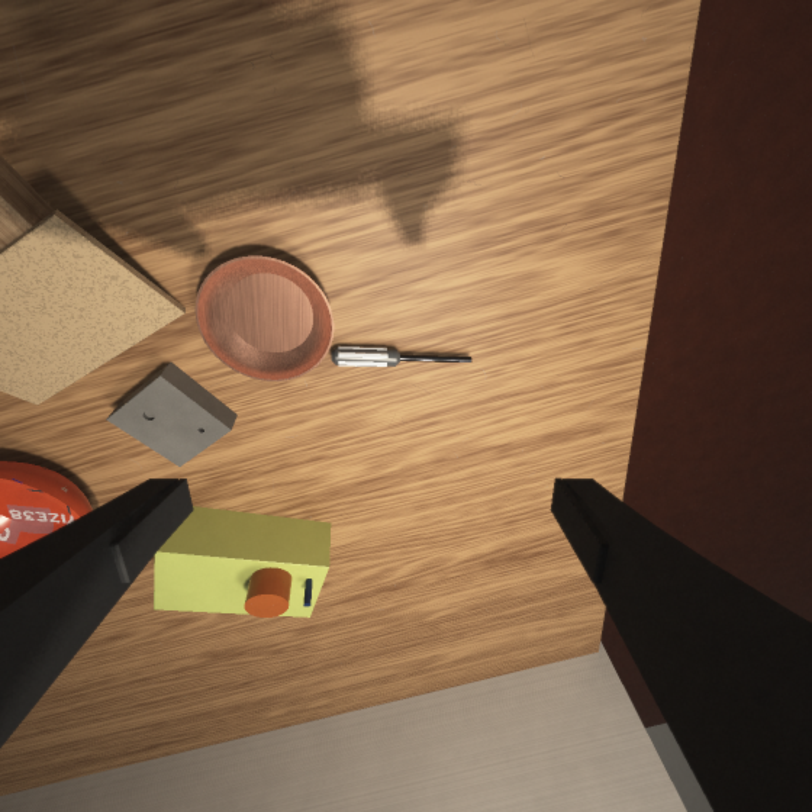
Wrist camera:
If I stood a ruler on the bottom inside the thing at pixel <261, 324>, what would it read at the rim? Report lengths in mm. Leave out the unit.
16

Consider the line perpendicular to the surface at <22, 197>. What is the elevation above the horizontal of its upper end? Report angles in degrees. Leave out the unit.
0

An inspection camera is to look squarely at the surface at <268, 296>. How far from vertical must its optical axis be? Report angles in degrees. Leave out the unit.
0

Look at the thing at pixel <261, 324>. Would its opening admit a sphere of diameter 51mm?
Yep.

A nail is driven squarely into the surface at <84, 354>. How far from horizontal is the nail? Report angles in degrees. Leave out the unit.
68

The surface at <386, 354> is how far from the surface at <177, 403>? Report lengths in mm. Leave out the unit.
152

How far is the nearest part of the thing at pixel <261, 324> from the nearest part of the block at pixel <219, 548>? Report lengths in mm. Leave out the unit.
164

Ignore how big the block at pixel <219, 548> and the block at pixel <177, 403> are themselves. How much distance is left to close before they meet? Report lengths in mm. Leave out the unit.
67

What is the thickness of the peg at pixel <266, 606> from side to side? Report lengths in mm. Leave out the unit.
37

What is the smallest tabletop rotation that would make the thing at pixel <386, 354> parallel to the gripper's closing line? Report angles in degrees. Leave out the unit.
6

